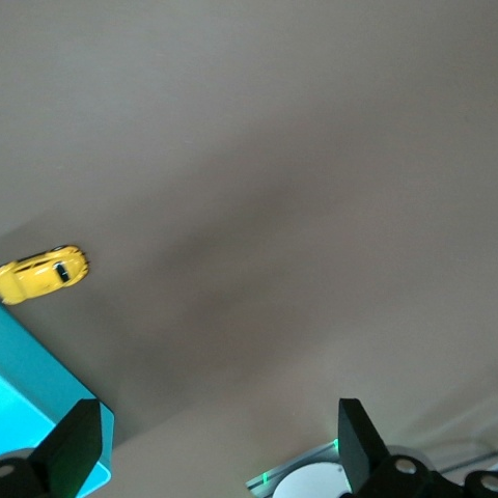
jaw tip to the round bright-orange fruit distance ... no round bright-orange fruit visible
